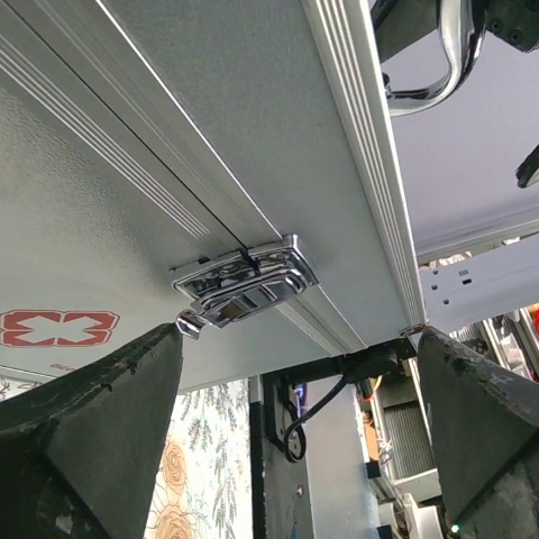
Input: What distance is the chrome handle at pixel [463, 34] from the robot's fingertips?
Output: Approximately 4.5 in
